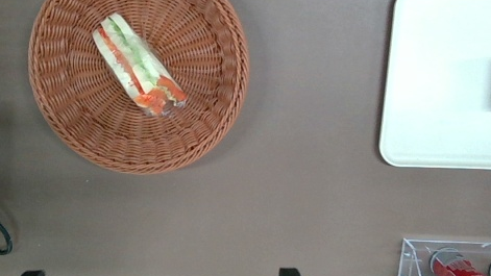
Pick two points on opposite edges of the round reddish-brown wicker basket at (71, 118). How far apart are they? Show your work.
Real span ~ 29.2 cm
Edge pixels: (28, 62), (248, 62)
Apparent span = 248 - 28 = 220 px
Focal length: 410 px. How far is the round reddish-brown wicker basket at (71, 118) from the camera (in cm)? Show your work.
Distance from the camera = focal length * real span / apparent span = 410 * 29.2 / 220 = 54.4 cm
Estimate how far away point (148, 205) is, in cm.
63.0
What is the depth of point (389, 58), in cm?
58.5
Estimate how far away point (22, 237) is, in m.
0.64
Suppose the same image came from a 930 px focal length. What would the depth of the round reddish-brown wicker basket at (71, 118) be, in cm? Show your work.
Distance from the camera = focal length * real span / apparent span = 930 * 29.2 / 220 = 123.4 cm
